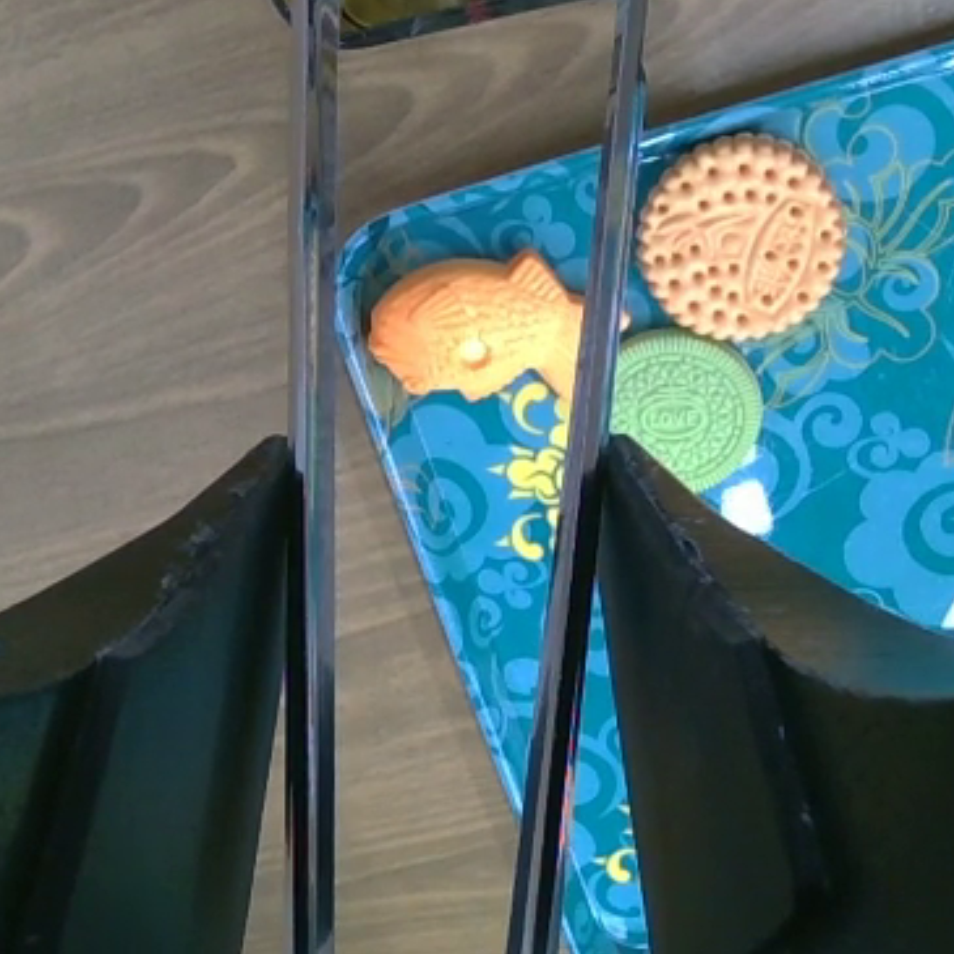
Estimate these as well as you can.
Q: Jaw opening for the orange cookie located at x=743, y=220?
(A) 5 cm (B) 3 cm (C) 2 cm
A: A
